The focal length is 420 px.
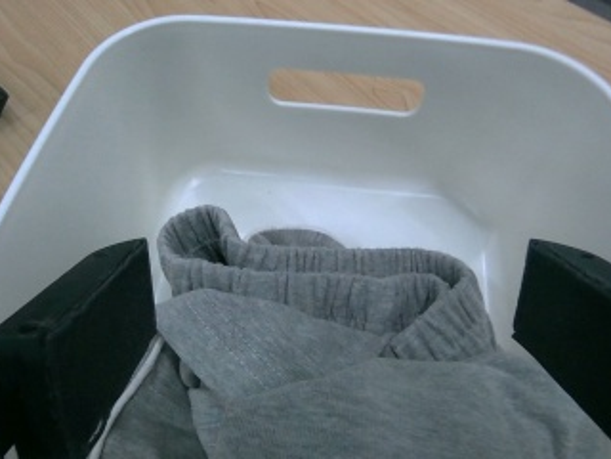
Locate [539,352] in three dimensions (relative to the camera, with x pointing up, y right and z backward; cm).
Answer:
(-2.6, 5.0, -8.9)

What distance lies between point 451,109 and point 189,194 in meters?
0.15

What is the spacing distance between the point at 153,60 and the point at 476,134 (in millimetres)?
151

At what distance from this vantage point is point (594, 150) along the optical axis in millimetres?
156

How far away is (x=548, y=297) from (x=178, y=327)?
0.398 ft

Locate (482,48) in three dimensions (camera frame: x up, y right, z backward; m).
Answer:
(0.071, 0.070, -0.164)

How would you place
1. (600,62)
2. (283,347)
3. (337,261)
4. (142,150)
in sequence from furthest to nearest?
(600,62) → (142,150) → (337,261) → (283,347)

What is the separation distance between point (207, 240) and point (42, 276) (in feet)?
0.21

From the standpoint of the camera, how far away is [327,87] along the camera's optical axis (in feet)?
0.92

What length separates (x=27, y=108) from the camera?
26.6 centimetres

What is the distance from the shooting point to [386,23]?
1.025 feet

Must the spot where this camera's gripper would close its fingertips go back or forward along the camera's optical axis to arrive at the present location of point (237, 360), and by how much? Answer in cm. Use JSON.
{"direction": "forward", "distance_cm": 3.5}

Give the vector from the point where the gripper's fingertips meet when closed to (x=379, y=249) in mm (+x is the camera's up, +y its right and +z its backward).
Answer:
(-2, 25, -68)

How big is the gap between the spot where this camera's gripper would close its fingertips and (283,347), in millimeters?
55

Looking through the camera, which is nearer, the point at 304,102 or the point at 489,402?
the point at 489,402

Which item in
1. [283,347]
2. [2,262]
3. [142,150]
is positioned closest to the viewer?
[2,262]

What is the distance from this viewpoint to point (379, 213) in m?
0.24

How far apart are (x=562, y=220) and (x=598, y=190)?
0.073ft

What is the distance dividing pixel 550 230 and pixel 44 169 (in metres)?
0.20

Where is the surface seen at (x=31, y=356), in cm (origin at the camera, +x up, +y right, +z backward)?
(-1.7, -3.8, -5.6)

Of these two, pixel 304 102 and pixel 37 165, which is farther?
pixel 304 102

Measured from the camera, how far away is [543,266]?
0.09 metres

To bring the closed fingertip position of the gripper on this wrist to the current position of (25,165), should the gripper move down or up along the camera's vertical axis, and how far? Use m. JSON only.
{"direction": "up", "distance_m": 0.027}

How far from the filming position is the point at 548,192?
0.595ft

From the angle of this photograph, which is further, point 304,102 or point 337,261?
point 304,102

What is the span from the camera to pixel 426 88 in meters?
0.18

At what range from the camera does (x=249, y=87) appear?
19.2 cm
